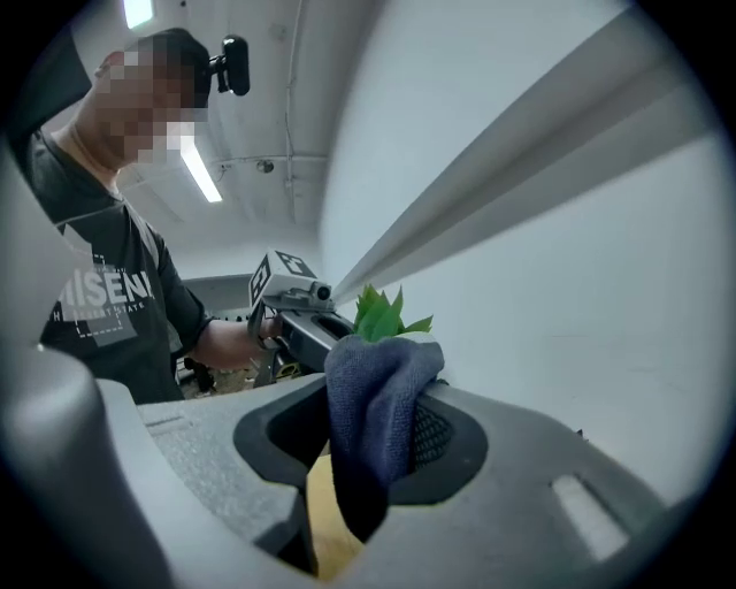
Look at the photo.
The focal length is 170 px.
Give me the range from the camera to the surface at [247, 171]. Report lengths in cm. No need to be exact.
184
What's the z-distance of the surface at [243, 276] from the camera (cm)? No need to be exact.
290
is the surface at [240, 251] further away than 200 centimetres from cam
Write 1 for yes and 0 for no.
1
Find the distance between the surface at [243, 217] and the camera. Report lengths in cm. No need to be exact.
285
